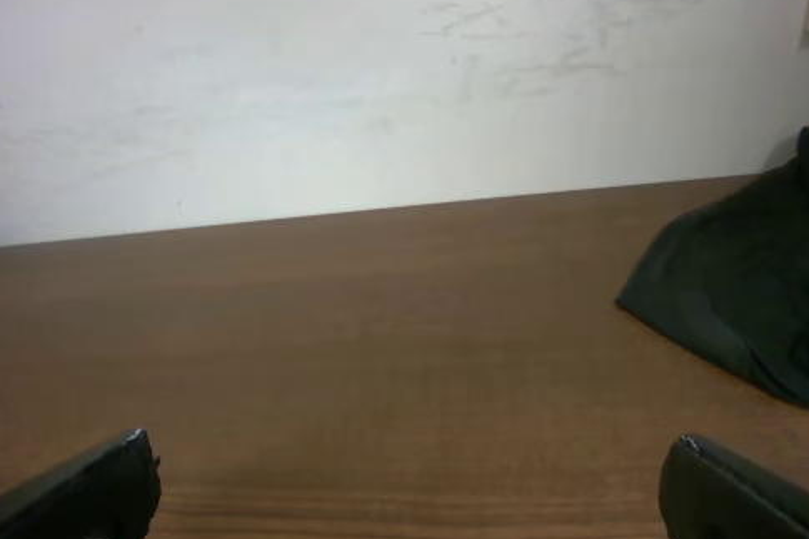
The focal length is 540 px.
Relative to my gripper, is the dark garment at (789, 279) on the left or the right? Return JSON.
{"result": "right"}

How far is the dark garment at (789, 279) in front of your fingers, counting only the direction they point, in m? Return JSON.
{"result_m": 0.287}

